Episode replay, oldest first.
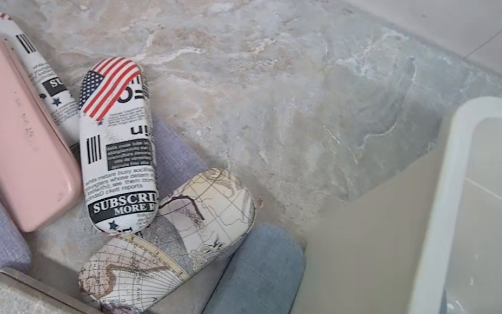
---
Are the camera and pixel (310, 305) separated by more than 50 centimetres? No
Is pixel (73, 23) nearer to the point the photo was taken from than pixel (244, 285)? No
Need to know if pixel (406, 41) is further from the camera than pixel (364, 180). Yes
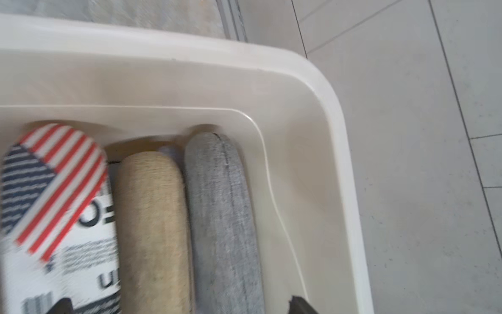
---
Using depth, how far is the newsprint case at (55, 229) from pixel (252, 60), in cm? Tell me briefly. approx 13.5 centimetres
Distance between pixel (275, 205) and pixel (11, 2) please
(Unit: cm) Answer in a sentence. That's roughly 29.2 centimetres.
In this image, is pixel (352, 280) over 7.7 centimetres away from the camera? Yes
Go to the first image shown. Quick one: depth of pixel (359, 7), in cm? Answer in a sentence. Pixel (359, 7) sits about 58.7 centimetres away.
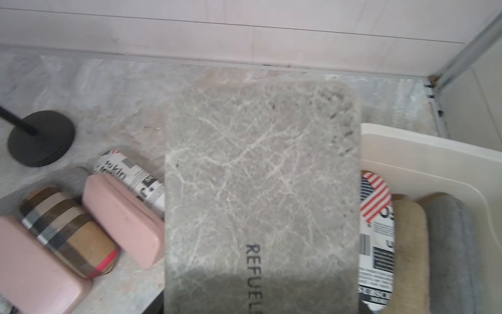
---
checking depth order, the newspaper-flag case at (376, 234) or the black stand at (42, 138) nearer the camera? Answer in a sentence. I'd say the newspaper-flag case.
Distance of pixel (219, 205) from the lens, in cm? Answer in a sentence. Pixel (219, 205) sits about 6.5 centimetres away.
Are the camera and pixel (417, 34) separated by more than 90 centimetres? No
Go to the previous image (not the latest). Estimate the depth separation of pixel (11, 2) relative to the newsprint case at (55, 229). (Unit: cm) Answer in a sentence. Pixel (11, 2) is 8.5 centimetres farther back.
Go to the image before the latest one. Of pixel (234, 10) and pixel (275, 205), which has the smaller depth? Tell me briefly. Looks like pixel (275, 205).
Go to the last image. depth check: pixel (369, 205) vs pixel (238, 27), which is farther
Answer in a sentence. Pixel (238, 27) is more distant.
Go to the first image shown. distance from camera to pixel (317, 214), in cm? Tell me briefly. Roughly 42.1 centimetres.
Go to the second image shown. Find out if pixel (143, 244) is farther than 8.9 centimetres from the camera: Yes
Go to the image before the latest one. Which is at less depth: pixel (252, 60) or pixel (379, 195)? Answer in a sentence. Pretty sure it's pixel (252, 60).
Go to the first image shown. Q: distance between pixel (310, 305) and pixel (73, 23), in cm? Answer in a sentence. It comes to 36.2 centimetres.
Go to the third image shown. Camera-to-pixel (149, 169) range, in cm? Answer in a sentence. Pixel (149, 169) sits about 42.5 centimetres away.
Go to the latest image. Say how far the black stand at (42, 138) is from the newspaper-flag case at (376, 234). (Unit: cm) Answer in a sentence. It comes to 61.3 centimetres.
